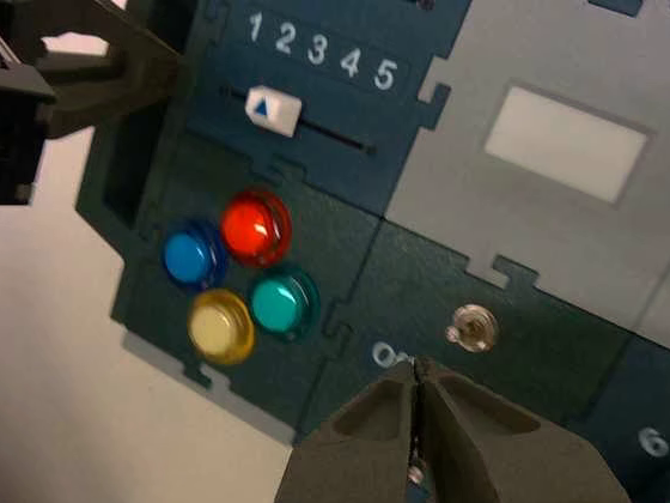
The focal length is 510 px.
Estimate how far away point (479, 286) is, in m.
0.194
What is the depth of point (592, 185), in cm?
17.8
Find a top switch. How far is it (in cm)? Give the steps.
Location: (471, 327)
Edges: (452, 318), (496, 339)
Size in pixels = √((496 − 452)² + (339 − 318)²) = 49 px
Actual size ≈ 1.9 cm
Depth = focal length × actual size / size in pixels = 510 × 1.9 / 49 = 19.8 cm
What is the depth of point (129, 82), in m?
0.205
